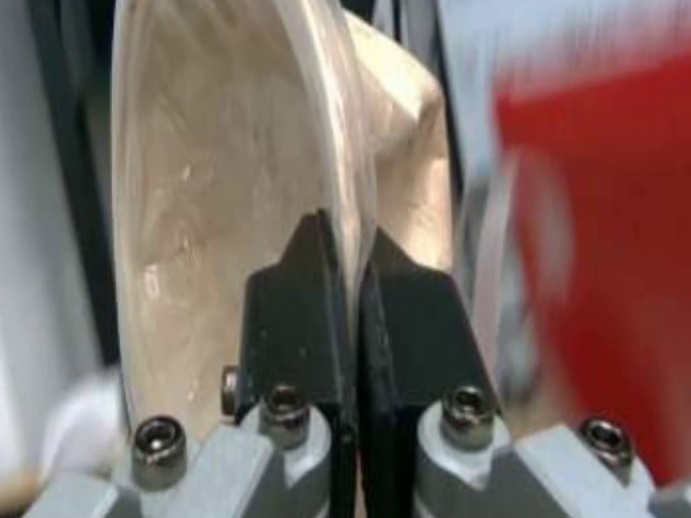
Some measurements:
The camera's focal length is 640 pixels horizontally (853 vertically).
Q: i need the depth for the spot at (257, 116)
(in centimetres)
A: 18.1 cm
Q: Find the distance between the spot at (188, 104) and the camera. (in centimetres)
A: 19.1 cm
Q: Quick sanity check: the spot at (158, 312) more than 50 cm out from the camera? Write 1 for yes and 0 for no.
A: 0
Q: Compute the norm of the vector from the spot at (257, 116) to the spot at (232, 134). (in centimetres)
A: 1.1 cm
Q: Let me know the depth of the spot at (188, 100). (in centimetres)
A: 19.1 cm
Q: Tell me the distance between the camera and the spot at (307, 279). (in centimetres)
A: 11.2 cm
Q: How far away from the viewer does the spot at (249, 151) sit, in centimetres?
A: 18.6 cm
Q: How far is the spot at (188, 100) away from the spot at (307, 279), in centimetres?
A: 9.7 cm
